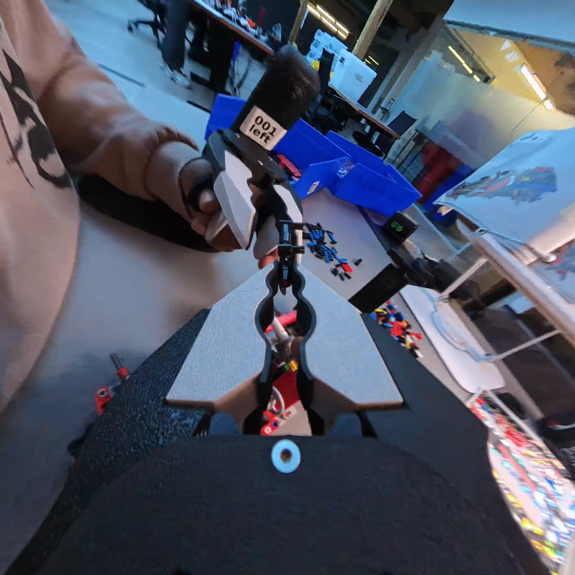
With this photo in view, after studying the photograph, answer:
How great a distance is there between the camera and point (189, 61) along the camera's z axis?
3.450 meters

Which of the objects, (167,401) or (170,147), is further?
(170,147)

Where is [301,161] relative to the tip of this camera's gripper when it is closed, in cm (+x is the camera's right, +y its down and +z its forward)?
(4.0, -33.8, 52.5)

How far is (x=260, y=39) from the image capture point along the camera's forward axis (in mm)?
2316

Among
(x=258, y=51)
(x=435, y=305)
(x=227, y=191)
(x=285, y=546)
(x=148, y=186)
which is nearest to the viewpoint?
(x=285, y=546)

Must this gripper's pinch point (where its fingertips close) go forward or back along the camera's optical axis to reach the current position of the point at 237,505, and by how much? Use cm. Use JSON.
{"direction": "back", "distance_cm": 11.0}

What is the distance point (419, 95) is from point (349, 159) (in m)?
5.834

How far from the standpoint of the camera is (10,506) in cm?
12.7

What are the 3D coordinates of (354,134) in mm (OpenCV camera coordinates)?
(1008, -2288, 3617)

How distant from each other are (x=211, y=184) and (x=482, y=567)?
0.785ft

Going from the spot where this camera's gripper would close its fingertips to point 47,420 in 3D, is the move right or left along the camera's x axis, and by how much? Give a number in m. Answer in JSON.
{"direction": "left", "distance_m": 0.152}

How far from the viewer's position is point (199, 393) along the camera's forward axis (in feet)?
0.214

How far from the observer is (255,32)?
2.309 metres

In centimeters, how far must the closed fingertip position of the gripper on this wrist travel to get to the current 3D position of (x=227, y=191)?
6.8

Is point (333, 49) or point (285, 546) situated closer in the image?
point (285, 546)

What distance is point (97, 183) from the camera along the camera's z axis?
10.97 inches

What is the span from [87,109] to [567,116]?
522.7cm

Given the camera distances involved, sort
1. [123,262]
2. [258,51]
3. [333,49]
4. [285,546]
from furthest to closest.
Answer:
[333,49] → [258,51] → [123,262] → [285,546]

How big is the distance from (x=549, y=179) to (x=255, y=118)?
1.453ft

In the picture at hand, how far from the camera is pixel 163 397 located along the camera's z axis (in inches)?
2.54

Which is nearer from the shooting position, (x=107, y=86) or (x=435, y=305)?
(x=107, y=86)

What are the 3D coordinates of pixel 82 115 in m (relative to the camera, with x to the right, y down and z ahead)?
(-0.216, -0.181, 0.254)

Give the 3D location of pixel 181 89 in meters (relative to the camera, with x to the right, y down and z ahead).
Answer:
(-1.189, -2.216, 2.694)

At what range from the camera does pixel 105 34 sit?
2686mm

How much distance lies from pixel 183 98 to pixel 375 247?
3042 mm

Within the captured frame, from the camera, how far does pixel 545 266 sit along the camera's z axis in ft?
1.123
